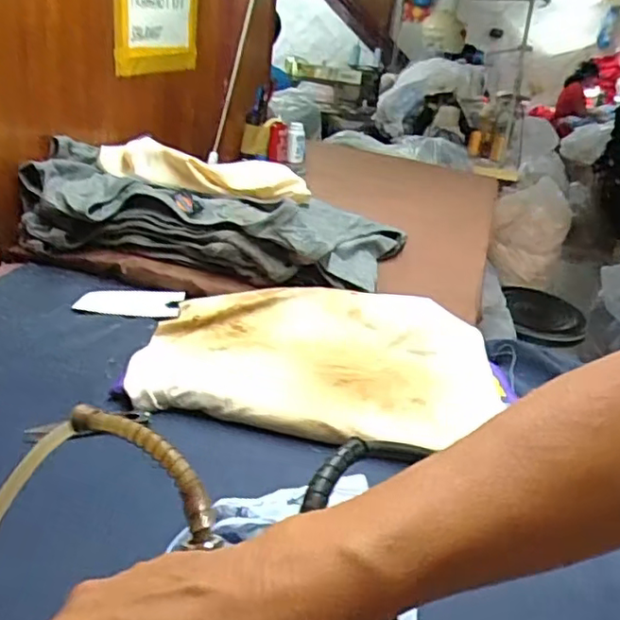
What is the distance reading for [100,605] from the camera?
0.22 metres

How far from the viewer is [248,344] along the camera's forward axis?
68.4cm

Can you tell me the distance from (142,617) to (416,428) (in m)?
0.38

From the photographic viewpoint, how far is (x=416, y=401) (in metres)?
0.61

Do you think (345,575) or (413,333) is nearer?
(345,575)

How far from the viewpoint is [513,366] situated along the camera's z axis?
2.288ft

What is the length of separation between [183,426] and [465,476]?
0.39m

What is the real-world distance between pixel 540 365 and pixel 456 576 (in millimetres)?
522

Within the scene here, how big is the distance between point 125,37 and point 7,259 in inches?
19.55

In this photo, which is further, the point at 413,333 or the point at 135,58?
the point at 135,58

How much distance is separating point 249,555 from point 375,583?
0.05 metres

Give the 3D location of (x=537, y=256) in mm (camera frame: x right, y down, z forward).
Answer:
(936, -220, 2522)

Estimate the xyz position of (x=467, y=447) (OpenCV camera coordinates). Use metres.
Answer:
(0.062, 0.054, 0.243)

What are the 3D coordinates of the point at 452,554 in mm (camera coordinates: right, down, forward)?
(49, 85, 215)

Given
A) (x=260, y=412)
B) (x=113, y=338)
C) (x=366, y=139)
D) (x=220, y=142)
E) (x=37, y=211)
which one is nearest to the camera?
(x=260, y=412)

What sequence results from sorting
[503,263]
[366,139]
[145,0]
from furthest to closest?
[503,263], [366,139], [145,0]

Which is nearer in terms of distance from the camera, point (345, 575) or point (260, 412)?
point (345, 575)

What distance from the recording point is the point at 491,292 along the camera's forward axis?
4.582 ft

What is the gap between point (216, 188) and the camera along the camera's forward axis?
90.7 centimetres

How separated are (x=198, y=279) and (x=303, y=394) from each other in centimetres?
28.3

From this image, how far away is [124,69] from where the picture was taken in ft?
3.72

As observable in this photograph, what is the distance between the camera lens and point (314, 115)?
2137 millimetres

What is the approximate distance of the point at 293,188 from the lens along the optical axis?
942 millimetres
